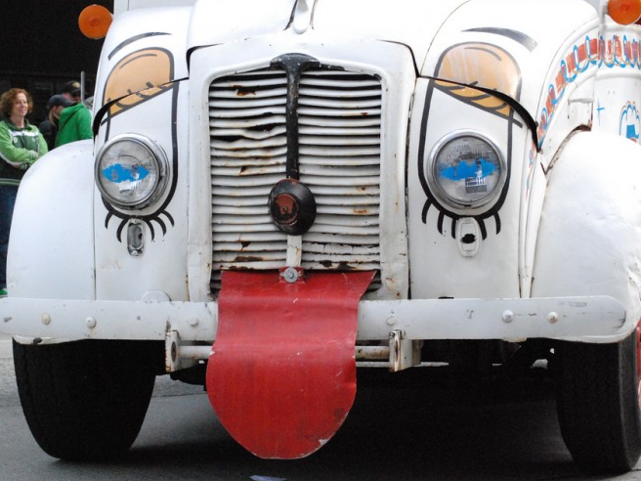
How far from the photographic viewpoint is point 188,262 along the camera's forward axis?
4.68 m

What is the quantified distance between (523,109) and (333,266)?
2.73 ft

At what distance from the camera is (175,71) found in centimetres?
484

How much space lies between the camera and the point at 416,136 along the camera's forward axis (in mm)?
4512

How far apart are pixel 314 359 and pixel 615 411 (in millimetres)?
1077

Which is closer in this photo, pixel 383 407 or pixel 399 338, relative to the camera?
pixel 399 338

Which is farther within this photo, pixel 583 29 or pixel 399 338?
pixel 583 29

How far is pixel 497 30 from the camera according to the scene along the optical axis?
15.6 feet

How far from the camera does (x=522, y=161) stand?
449 centimetres

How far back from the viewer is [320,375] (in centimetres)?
422

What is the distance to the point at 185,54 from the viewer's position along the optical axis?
487 centimetres

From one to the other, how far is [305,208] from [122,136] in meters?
0.72

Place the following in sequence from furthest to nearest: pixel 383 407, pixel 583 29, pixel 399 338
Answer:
pixel 383 407
pixel 583 29
pixel 399 338

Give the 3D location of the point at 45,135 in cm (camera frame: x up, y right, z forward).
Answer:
(105, -276, 1343)

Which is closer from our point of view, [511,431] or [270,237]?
[270,237]

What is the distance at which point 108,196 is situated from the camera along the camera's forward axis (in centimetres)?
470

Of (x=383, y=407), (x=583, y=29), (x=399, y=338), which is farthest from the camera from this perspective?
(x=383, y=407)

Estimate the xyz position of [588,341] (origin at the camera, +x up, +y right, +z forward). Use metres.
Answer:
(-0.33, 0.86, 4.33)

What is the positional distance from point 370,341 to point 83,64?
1734 centimetres

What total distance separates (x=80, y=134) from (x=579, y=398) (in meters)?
6.72

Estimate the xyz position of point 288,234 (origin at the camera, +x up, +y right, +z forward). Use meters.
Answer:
(0.02, -0.11, 4.55)

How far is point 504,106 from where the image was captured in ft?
14.9

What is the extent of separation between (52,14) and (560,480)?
57.4 feet
